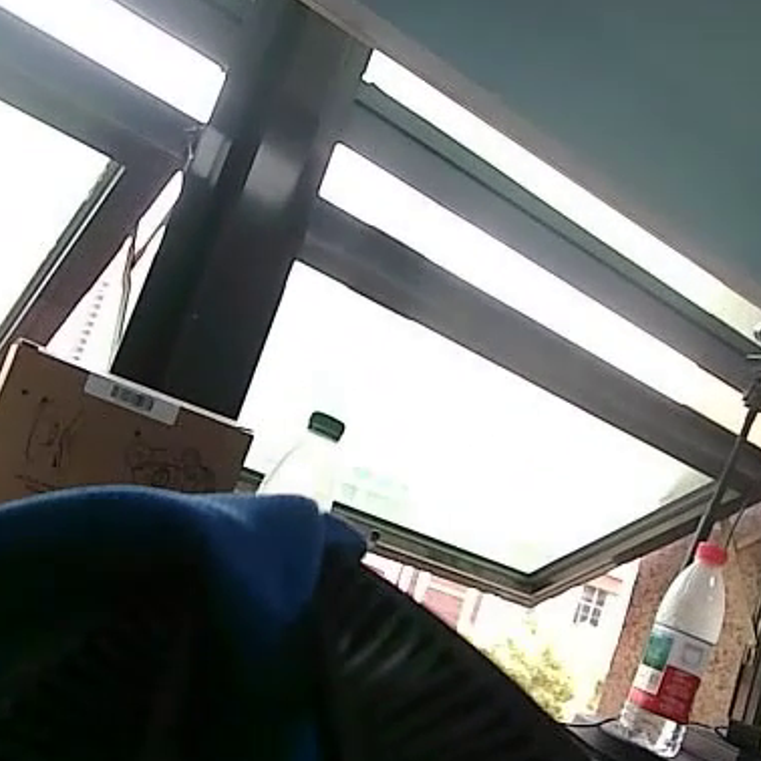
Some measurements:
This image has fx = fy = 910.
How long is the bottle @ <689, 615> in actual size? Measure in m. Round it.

0.24

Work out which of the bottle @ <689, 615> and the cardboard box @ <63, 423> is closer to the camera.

cardboard box

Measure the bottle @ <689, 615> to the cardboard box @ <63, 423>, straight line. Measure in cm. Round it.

69

